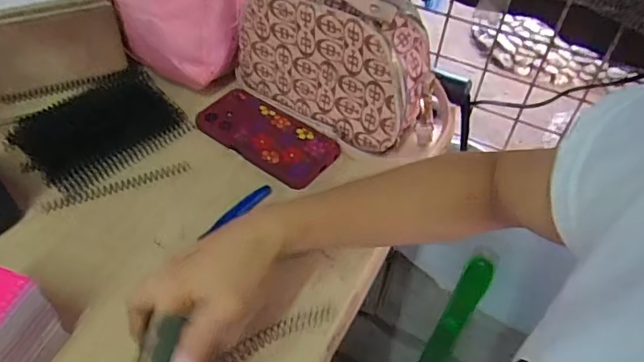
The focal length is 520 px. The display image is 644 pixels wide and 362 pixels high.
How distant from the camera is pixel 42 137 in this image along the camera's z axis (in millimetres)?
608

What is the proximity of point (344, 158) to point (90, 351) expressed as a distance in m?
0.323

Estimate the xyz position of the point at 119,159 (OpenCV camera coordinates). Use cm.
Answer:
(-23.0, -2.4, 56.9)

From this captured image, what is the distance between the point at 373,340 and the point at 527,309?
1.723 feet

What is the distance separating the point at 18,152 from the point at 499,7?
1.833 feet

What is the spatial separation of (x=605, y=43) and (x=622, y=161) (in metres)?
0.361

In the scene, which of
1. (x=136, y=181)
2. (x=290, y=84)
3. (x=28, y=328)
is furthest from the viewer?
(x=290, y=84)

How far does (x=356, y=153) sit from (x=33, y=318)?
14.26 inches

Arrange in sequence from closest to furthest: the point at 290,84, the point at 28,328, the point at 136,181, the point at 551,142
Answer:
the point at 28,328 < the point at 136,181 < the point at 290,84 < the point at 551,142

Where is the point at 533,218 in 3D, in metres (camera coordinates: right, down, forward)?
(0.163, 0.029, 0.415)

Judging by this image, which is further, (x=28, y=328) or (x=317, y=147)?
(x=317, y=147)

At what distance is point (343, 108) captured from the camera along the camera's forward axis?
0.584 metres

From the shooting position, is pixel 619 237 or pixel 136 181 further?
pixel 136 181

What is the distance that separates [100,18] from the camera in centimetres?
60.1

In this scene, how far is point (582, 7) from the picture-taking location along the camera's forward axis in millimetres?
565

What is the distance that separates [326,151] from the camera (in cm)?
58.9

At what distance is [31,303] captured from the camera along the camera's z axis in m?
0.372

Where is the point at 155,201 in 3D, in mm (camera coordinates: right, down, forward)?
(-175, 21, 530)

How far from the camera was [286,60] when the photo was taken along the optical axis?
59.2 centimetres

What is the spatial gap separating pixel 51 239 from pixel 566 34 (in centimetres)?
58.3

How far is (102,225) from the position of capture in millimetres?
500

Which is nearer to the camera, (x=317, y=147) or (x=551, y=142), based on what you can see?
(x=317, y=147)

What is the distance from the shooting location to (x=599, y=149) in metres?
0.288
